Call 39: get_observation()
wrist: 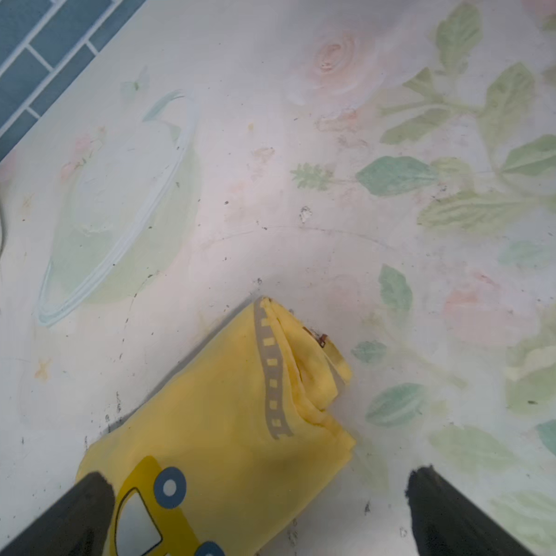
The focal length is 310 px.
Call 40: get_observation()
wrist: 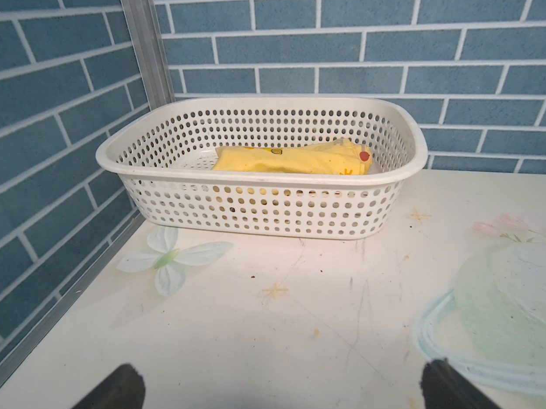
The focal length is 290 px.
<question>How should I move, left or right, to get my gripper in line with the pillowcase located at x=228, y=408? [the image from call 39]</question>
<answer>Left</answer>
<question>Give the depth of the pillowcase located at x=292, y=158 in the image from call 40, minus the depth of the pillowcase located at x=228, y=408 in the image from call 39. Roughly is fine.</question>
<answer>7 inches</answer>
